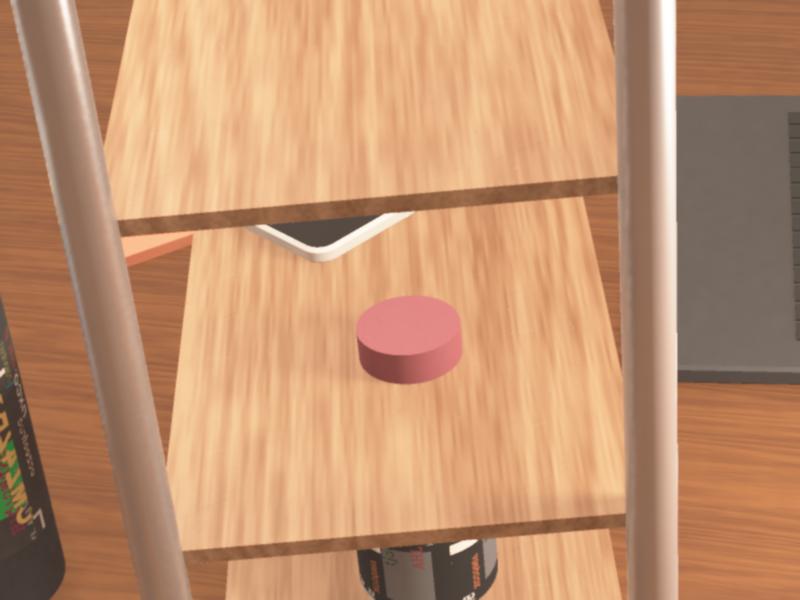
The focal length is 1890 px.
Could you figure out which of the cap near [409, 339] and the spot at [139, 363] is farther away? the cap near [409, 339]
Could you figure out which of the spot at [701, 253] and the spot at [510, 454] is farther away? the spot at [701, 253]
Could you figure out which of the spot at [680, 185] and the spot at [41, 503] is farther away? the spot at [680, 185]
